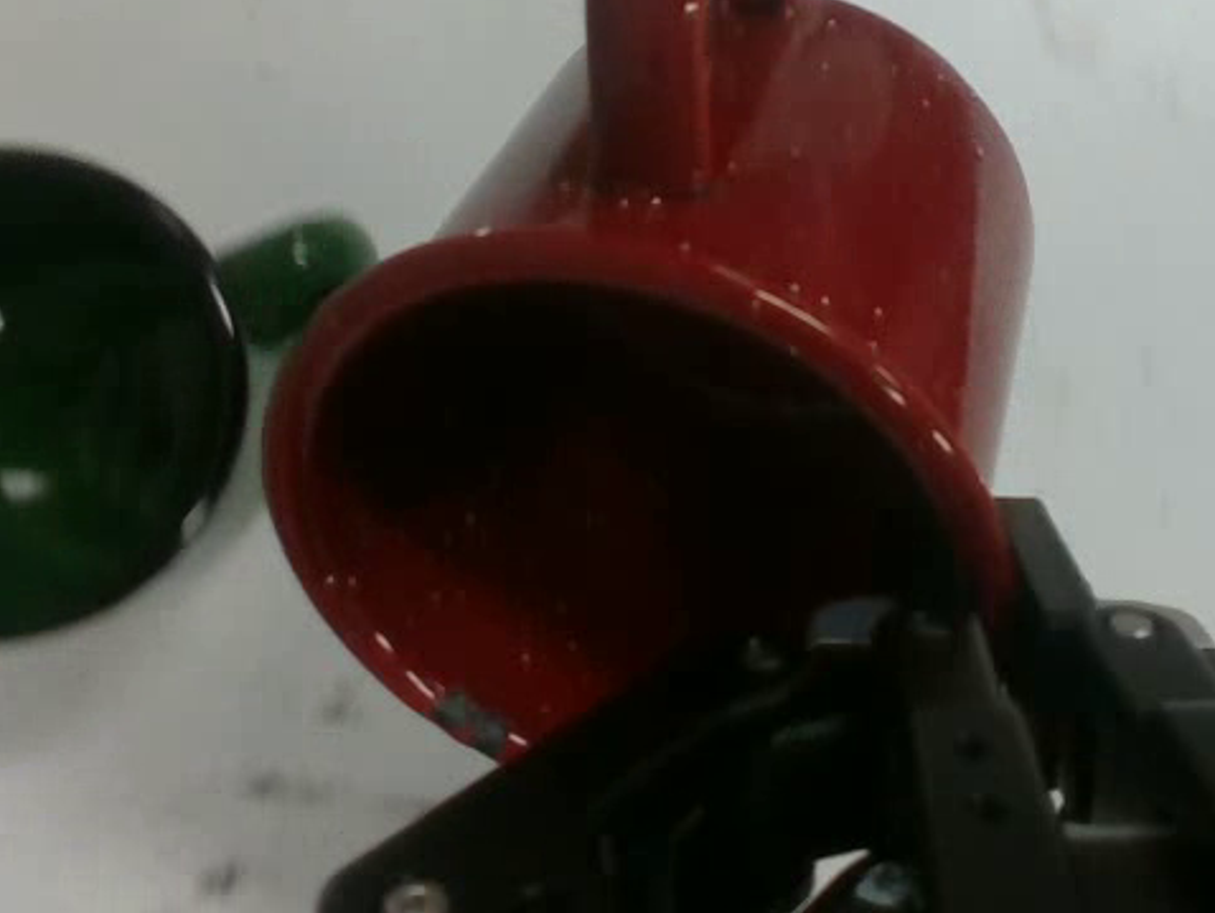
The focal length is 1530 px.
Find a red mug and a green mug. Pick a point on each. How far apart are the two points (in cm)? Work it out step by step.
Red mug: pixel (672, 400), depth ≈ 22.8 cm
Green mug: pixel (74, 329), depth ≈ 35.5 cm
Gap across the image ≈ 14.0 cm
Depth gap = 35.5 − 22.8 = 12.7 cm
Total distance = √(gap across the image² + depth gap²) = √(14.0² + 12.7²) = 18.9 cm
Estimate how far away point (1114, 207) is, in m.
0.380
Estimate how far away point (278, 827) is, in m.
0.351
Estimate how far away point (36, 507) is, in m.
0.350
